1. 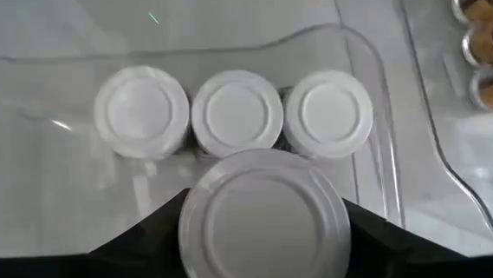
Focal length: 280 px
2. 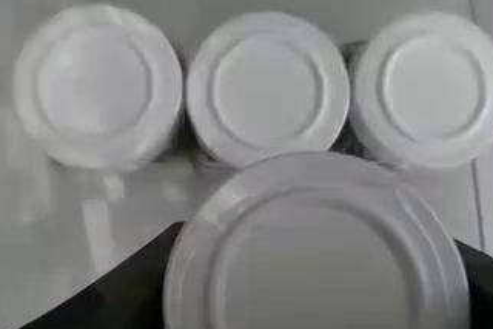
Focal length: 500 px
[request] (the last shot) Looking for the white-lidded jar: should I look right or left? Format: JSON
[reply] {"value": "left"}
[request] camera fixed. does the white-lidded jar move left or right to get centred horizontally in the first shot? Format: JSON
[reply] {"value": "right"}
